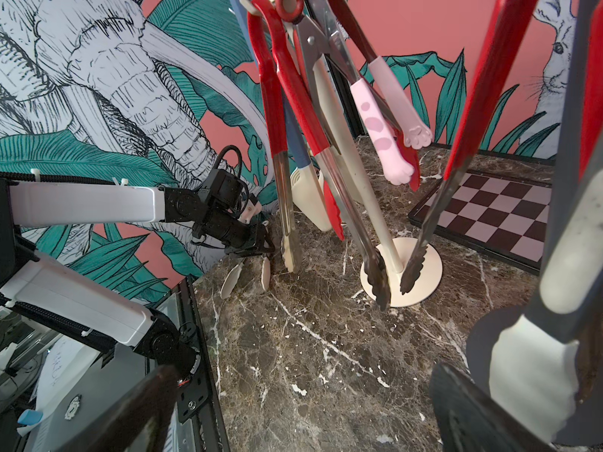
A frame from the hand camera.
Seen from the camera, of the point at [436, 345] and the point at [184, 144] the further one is the point at [184, 144].
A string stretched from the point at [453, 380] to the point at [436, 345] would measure 33.2 centimetres.
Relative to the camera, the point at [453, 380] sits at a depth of 8.0 centimetres.
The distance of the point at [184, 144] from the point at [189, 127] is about 4.2 centimetres.
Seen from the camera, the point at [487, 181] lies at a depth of 46.2 centimetres.
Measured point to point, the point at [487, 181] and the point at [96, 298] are 68.8 centimetres apart.
